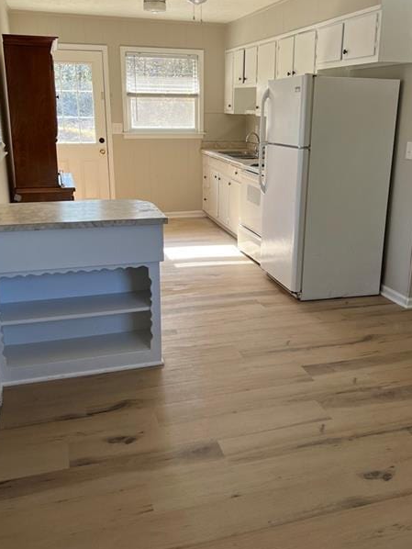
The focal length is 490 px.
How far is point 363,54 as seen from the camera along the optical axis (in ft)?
11.2

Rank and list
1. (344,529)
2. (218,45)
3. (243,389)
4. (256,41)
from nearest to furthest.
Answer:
(344,529) < (243,389) < (256,41) < (218,45)

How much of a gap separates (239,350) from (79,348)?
37.9 inches

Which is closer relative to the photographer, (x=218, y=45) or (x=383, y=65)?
(x=383, y=65)

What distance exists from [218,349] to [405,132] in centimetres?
210

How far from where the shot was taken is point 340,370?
9.38 ft

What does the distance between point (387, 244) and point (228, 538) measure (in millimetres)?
2756

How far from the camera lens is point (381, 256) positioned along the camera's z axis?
387cm

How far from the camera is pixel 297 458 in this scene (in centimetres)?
216

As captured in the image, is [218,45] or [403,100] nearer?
[403,100]

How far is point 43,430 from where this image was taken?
2359 millimetres

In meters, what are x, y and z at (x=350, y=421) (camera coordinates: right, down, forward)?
(0.71, 0.71, 2.40)

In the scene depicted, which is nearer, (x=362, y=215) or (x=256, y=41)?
(x=362, y=215)

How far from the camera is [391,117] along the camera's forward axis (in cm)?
353

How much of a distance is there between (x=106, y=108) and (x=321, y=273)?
12.1 ft

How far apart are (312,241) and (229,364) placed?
1284mm

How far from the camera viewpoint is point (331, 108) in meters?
3.43

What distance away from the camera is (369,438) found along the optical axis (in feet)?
7.50

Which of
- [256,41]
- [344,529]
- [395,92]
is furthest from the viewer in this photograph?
[256,41]

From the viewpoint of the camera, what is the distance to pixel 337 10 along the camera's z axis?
147 inches

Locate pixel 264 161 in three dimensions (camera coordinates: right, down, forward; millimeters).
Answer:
(502, -969, 4126)

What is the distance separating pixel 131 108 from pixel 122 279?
3792mm

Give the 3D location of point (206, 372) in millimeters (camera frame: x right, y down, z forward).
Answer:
(7, 556, 2846)
